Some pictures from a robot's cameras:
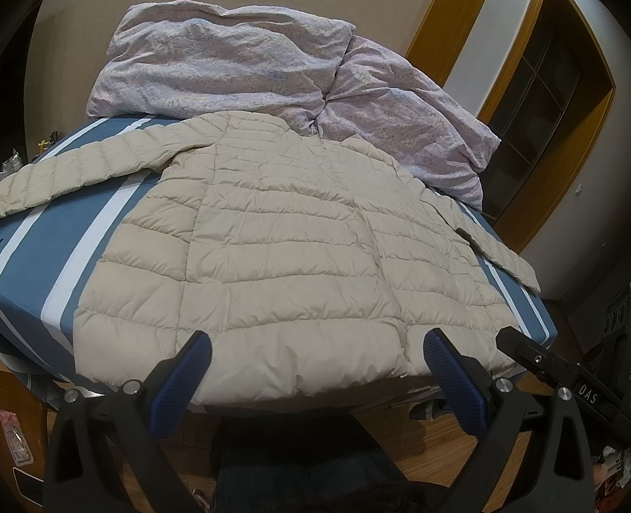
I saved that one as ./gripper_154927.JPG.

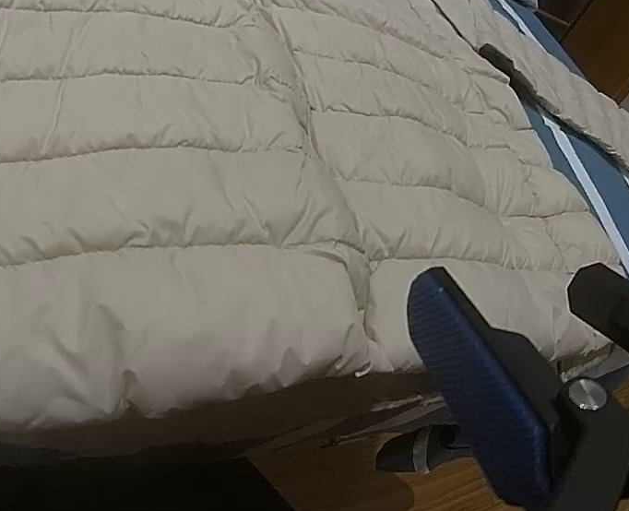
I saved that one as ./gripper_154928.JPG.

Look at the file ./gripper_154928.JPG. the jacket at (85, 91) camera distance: 211 mm
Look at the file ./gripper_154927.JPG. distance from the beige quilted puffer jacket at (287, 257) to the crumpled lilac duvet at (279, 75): 490 mm
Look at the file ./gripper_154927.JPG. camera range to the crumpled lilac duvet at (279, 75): 477 mm
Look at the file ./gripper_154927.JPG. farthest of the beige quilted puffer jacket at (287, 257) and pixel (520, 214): pixel (520, 214)
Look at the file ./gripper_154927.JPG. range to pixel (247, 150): 382 mm
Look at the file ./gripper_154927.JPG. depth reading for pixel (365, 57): 497 mm
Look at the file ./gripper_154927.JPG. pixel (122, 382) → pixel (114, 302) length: 60 mm
